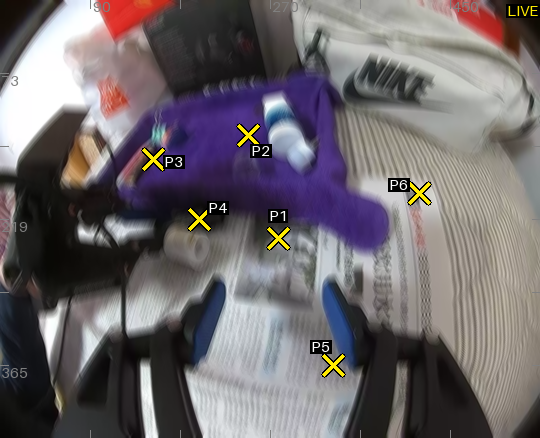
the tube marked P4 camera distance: 18.2 centimeters.
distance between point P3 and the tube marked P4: 17.1 centimeters.
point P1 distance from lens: 17.0 centimeters.
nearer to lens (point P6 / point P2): Point P6.
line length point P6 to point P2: 20.4 centimeters.
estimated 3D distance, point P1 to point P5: 10.8 centimeters.
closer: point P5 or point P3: Point P5.
